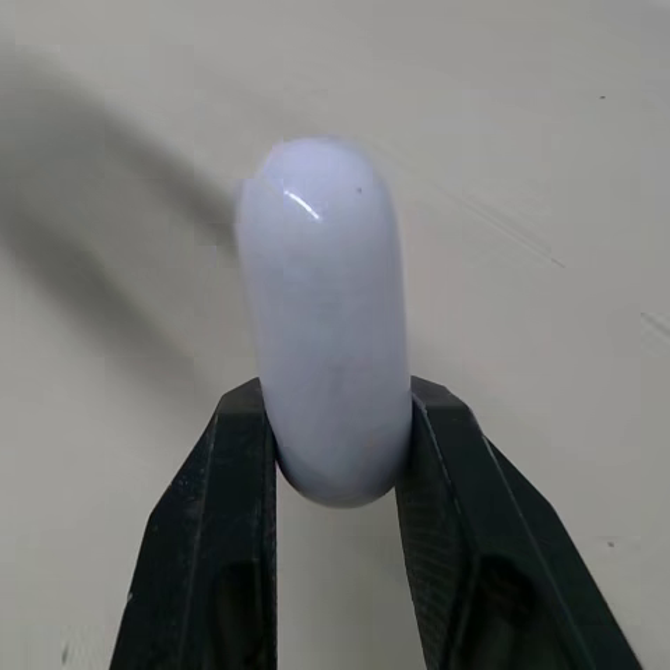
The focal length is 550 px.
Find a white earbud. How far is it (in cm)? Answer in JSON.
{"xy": [318, 247], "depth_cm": 6.6}
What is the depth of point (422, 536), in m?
0.072
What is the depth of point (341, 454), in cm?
7.2
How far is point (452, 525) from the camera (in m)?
0.063
